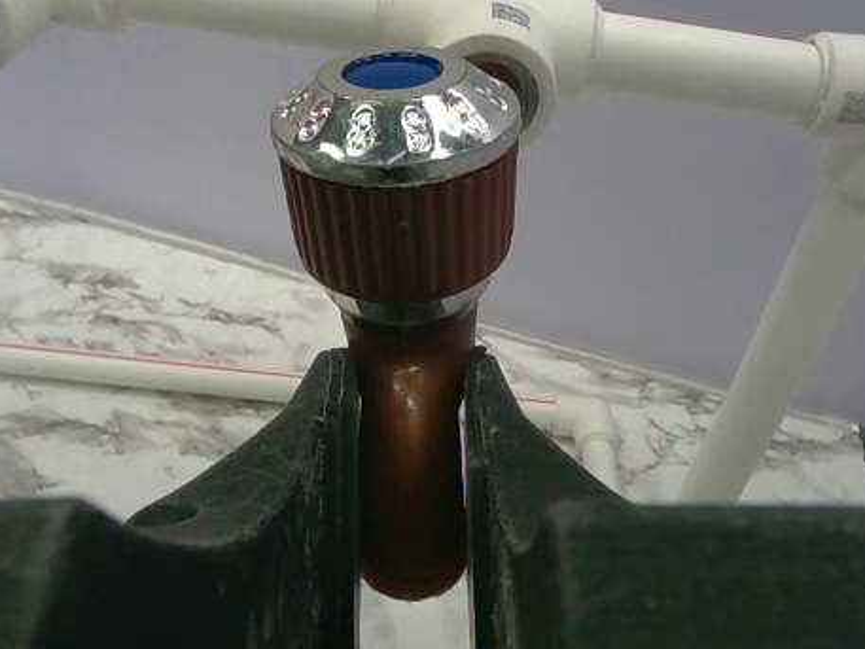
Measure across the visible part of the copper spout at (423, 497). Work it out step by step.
Real size ≈ 4.7 cm
Edges: (411, 327), (430, 596)
Size in pixels = √((430 - 411)² + (596 - 327)²) = 270 px
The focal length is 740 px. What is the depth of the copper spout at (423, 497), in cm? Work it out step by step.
Distance from the camera = focal length × real size / size in pixels = 740 × 4.7 / 270 = 12.9 cm
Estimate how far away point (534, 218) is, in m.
0.654
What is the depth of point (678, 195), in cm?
60.5
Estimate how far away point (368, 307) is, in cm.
11.6
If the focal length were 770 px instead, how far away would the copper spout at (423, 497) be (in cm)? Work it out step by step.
Distance from the camera = focal length × real size / size in pixels = 770 × 4.7 / 270 = 13.4 cm
